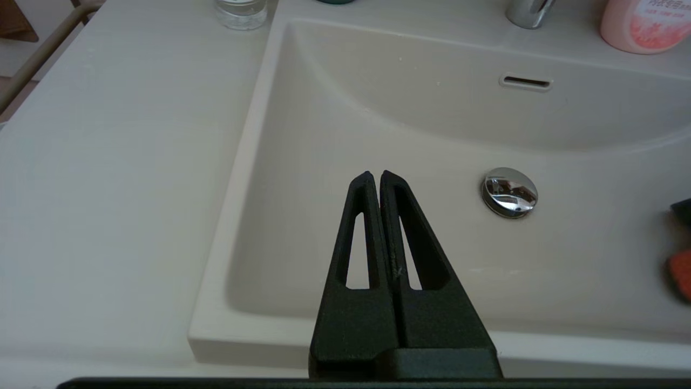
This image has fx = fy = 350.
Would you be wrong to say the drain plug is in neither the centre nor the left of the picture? no
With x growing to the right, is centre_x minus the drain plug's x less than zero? yes
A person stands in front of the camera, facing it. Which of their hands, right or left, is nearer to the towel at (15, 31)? right
